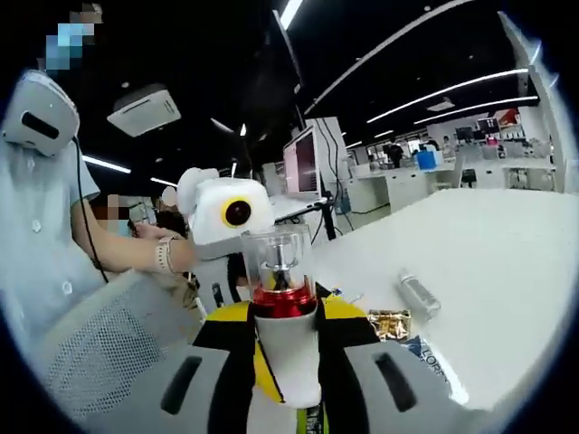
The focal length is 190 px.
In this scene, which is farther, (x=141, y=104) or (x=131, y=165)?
(x=131, y=165)

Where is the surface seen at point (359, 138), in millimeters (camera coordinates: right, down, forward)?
(2060, -2224, 4823)

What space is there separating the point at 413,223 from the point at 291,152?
538mm

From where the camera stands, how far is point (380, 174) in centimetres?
283.7

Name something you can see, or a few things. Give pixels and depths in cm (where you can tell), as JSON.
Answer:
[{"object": "gold wrapper", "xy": [391, 323], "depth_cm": 19.5}, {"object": "white table", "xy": [507, 262]}, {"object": "small tube", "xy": [420, 294], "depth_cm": 19.3}]

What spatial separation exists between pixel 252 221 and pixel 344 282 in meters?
0.257

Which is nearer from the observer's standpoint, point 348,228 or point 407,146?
point 348,228

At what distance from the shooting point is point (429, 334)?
14.6 cm

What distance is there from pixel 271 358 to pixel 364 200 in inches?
149.51

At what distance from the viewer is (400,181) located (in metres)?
2.418

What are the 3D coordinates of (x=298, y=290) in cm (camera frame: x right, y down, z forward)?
(0.6, 3.8, 9.3)

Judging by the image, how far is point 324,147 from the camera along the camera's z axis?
429.5 cm

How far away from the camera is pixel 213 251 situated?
0.151 m

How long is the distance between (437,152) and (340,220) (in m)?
2.198

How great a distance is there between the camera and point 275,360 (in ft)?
0.291

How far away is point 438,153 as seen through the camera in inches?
85.12

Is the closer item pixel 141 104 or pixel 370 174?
pixel 141 104

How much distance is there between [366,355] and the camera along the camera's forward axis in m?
0.051
